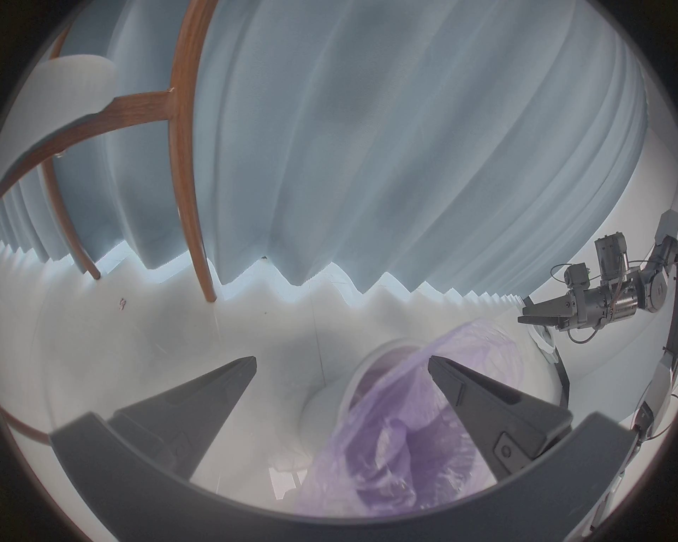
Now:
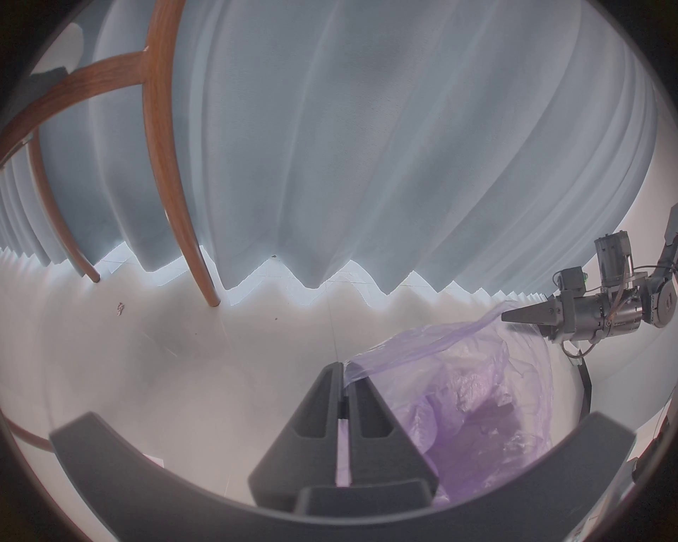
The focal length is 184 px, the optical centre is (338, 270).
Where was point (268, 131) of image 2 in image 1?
[265, 154]
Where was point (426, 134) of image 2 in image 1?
[398, 157]
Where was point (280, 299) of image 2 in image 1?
[269, 296]
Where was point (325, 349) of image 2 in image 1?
[308, 339]
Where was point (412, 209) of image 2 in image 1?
[384, 220]
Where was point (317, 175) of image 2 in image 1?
[304, 192]
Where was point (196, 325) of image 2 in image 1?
[194, 318]
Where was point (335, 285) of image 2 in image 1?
[318, 284]
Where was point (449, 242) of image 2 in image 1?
[420, 248]
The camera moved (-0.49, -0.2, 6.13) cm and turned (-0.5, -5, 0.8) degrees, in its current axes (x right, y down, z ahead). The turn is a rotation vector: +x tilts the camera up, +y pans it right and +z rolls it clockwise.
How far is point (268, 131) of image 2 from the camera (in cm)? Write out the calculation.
Same point in image 1: (265, 154)
Lens distortion: too large to triangulate
Estimated depth ≈ 19.0 cm
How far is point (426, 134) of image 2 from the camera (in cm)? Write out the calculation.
Same point in image 1: (398, 157)
Lens distortion: too large to triangulate
Estimated depth ≈ 24.3 cm
